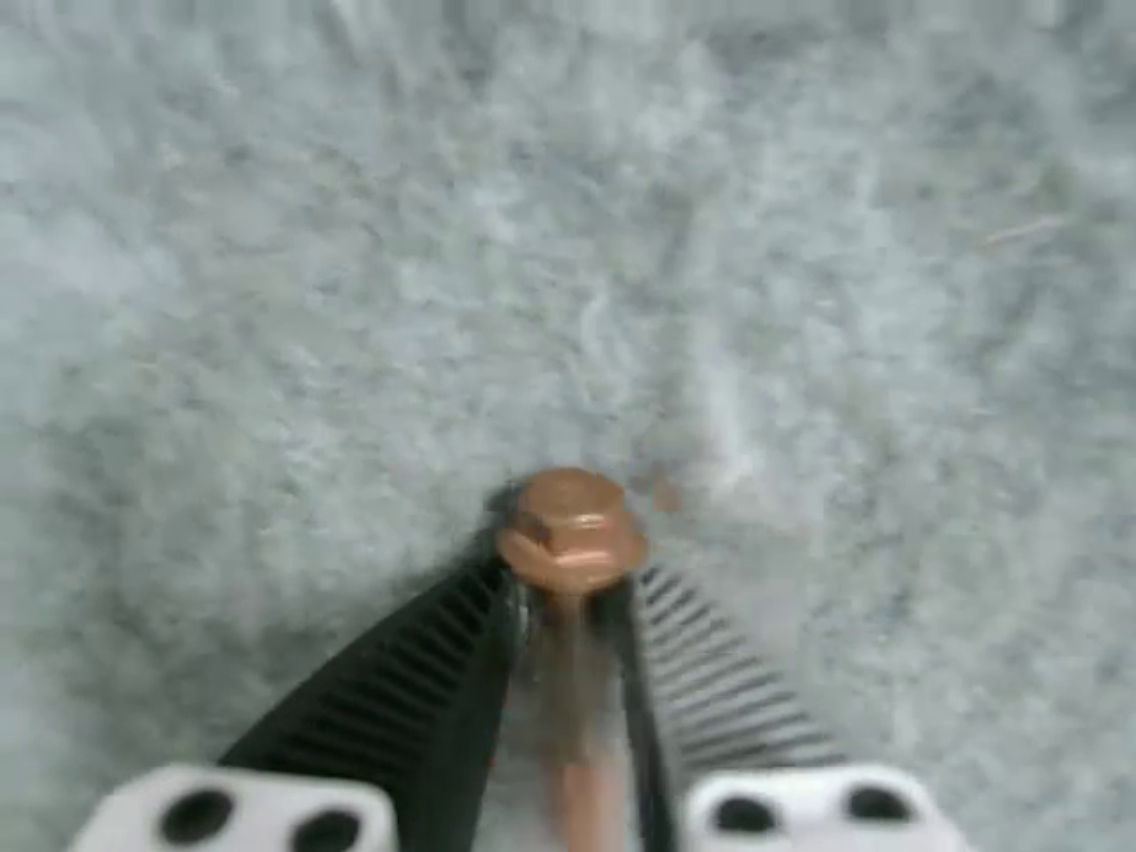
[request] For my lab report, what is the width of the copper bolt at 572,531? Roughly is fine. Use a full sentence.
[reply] The copper bolt at 572,531 is roughly 2 centimeters across.
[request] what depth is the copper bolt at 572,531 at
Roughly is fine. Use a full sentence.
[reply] The distance between the lens and the copper bolt at 572,531 is 11 centimeters.
